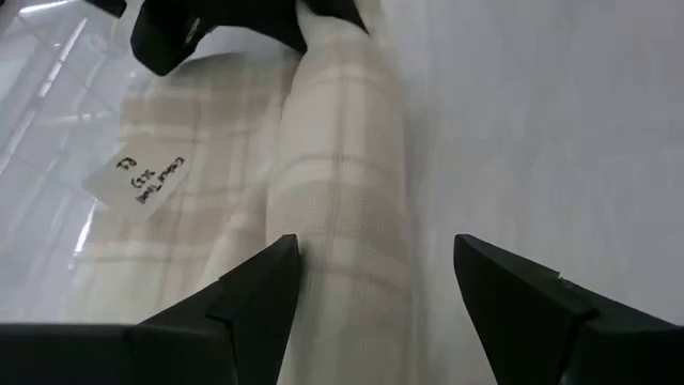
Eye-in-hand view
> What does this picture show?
A folded cream and beige plaid cloth lies on a pale, shiny surface, with a small handwritten label on it and black gripper fingers in the foreground.
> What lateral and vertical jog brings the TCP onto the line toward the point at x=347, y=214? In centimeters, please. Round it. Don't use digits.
Left: one centimetre, up: one centimetre.
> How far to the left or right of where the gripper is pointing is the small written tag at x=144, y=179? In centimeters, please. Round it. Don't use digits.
Left: thirteen centimetres.
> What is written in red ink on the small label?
The handwriting on the label is black, not red.
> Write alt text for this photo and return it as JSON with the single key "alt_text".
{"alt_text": "A beige plaid cloth with a small handwritten label, lying on a pale surface between black gripper parts"}
